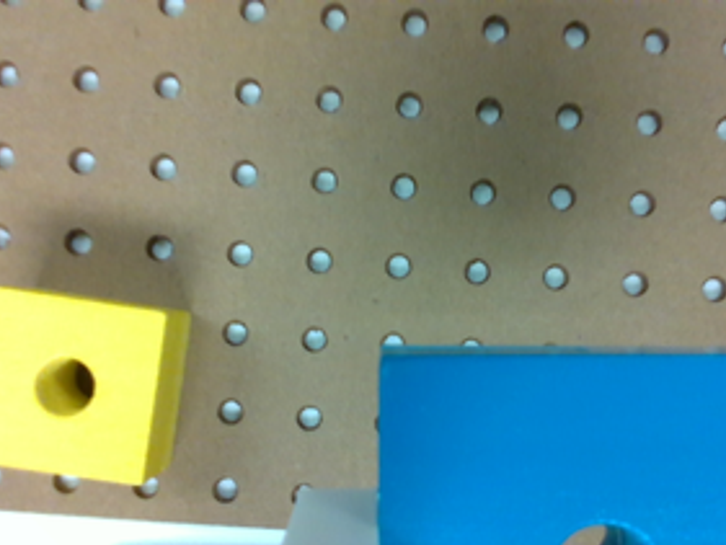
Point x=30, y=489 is 0.0 cm above the tabletop.
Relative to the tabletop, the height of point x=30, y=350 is 3.1 cm.
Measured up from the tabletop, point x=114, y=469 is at 3.0 cm.
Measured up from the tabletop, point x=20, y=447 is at 3.0 cm.
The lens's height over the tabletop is 25.4 cm.
